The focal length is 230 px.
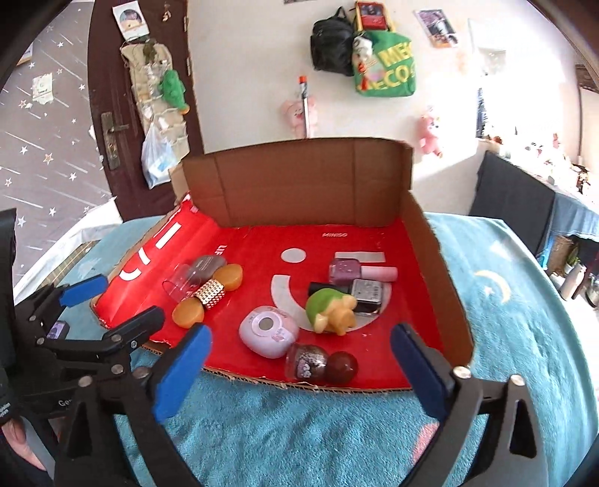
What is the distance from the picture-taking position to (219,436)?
135 millimetres

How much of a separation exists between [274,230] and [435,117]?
4.162 ft

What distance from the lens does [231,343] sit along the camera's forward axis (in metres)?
0.20

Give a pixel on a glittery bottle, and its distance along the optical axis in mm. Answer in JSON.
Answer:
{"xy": [318, 361], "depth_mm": 163}

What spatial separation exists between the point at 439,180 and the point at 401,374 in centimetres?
143.2

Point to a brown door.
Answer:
(112, 93)

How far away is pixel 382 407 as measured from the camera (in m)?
0.15

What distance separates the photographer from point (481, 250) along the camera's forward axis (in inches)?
11.10

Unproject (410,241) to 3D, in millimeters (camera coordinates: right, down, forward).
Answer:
(139, -24, 267)

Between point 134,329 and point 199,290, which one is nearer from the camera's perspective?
point 134,329

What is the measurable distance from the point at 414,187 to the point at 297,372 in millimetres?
1422

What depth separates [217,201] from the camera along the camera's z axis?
36.5 cm

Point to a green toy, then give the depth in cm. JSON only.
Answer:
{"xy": [329, 305], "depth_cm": 19.2}

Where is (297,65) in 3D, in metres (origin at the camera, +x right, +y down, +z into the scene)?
(-0.017, -1.066, 0.923)

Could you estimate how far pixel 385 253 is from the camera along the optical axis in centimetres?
29.5

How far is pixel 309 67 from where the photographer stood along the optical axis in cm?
92.4

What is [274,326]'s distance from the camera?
0.19 metres

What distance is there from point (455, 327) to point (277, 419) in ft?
0.49

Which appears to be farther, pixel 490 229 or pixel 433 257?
pixel 490 229

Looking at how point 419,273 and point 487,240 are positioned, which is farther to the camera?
point 487,240
